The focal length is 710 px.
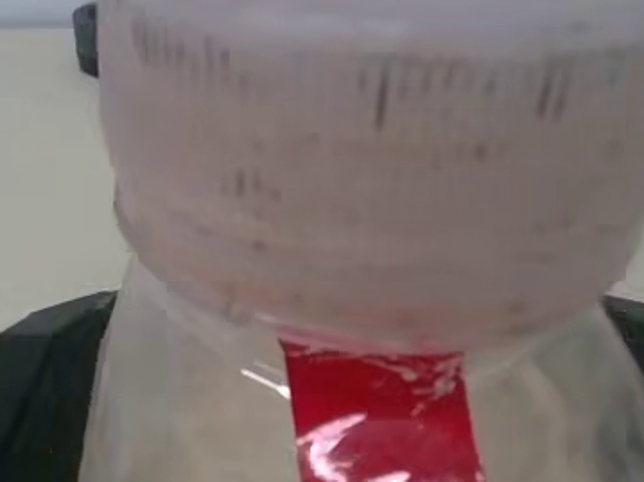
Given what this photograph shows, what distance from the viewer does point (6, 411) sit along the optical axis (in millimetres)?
63

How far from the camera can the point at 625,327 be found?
8.0cm

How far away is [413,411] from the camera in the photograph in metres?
0.06

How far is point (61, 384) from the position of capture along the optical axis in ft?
0.23

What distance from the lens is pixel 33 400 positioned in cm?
6.4
